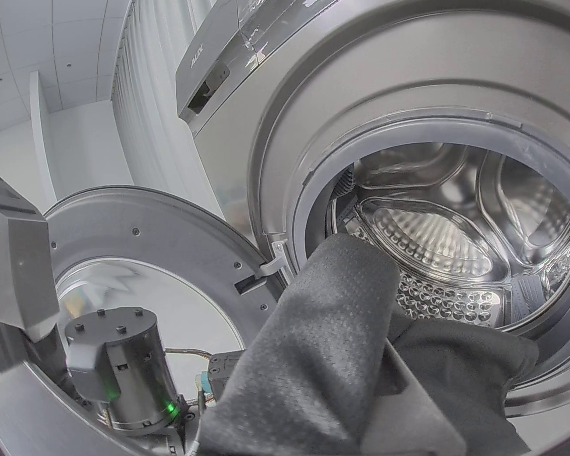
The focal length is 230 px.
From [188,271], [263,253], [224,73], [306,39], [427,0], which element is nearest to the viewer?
[427,0]

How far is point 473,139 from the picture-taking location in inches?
3.84

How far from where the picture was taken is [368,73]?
0.127 m

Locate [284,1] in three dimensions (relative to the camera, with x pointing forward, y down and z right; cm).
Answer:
(12.7, -17.6, -1.1)

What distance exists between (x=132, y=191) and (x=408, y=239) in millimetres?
547

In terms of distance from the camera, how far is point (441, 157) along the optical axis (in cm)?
34.3

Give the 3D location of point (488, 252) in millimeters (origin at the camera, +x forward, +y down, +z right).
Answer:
(352, 69, 410)

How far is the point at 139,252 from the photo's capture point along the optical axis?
0.886 ft

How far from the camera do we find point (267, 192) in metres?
0.278

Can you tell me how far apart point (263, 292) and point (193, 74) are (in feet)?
1.011

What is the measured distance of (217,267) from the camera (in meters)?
0.289

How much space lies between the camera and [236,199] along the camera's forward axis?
328 millimetres

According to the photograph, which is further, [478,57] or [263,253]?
[263,253]

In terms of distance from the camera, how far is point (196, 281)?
0.288m

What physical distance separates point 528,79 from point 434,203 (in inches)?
15.18

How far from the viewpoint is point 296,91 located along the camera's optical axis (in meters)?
0.175

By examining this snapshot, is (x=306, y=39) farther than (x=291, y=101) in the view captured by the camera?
No

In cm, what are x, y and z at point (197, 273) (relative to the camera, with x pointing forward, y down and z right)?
(28.7, 5.9, -11.0)

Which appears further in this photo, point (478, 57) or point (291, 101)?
point (291, 101)

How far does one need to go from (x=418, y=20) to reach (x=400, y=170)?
38.3 cm

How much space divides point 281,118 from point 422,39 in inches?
5.59

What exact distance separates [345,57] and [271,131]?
10.9cm

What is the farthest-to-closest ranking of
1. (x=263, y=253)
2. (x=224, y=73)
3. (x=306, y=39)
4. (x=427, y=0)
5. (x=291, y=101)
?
(x=263, y=253) → (x=224, y=73) → (x=291, y=101) → (x=306, y=39) → (x=427, y=0)
